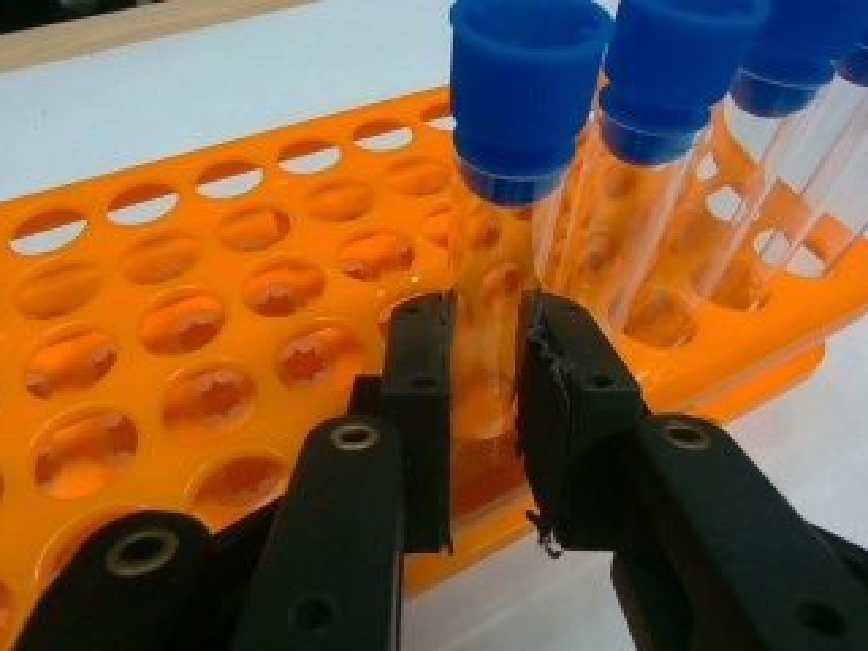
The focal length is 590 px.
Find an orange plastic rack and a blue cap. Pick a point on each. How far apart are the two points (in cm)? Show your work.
Orange plastic rack: pixel (117, 329), depth ≈ 12.5 cm
Blue cap: pixel (511, 101), depth ≈ 5.4 cm
Difference across the image ≈ 7.7 cm
Depth difference = 12.5 - 5.4 = 7.1 cm
Total distance = √(difference across the image² + depth difference²) = √(7.7² + 7.1²) = 10.5 cm
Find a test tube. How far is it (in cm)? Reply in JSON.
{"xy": [519, 172], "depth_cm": 6.0}
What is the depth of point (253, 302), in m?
0.132
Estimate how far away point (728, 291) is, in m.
0.130
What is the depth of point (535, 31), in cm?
5.6
